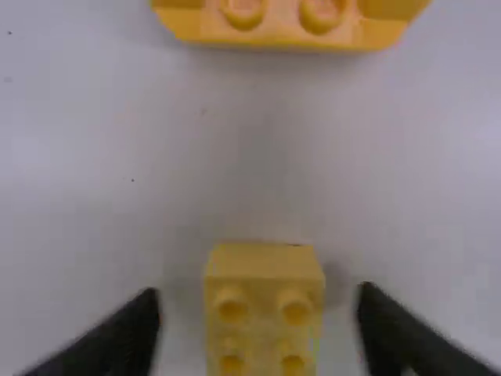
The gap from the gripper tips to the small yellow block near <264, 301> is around 1.7 centimetres.
